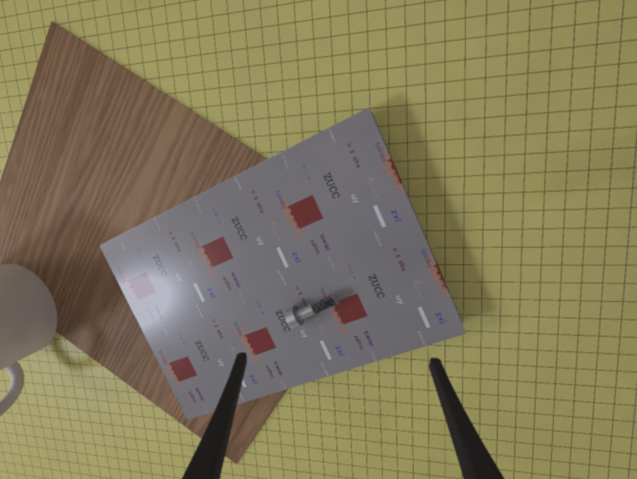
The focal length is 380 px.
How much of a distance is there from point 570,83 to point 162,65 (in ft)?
0.937

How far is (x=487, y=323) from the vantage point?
272mm

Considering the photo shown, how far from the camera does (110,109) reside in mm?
305

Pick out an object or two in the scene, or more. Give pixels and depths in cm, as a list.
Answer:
- book (281, 259): 27.4 cm
- bolt (307, 311): 26.5 cm

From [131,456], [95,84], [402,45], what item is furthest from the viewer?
[131,456]

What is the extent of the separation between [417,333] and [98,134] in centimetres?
29.8

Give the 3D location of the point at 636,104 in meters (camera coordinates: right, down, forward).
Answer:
(0.193, -0.082, 0.225)

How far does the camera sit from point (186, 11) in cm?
27.7

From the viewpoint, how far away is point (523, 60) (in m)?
0.234

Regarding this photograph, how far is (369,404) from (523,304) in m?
0.141

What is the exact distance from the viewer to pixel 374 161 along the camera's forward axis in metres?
0.246

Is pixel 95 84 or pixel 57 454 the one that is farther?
pixel 57 454

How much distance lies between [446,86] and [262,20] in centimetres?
13.7

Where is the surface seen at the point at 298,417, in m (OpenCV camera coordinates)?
(-0.017, 0.152, 0.323)

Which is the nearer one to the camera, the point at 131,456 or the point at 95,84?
the point at 95,84

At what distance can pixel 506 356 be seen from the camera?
0.273 metres

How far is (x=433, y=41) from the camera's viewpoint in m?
0.243

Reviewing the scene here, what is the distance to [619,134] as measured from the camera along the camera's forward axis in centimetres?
23.1
